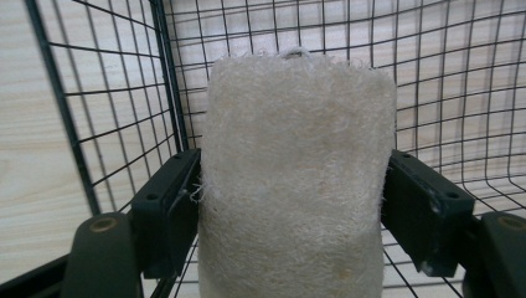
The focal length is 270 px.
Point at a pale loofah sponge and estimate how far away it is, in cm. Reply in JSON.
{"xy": [294, 180], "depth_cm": 7.2}
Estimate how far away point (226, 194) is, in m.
0.08
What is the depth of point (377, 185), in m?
0.08
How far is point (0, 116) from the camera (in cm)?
15.6
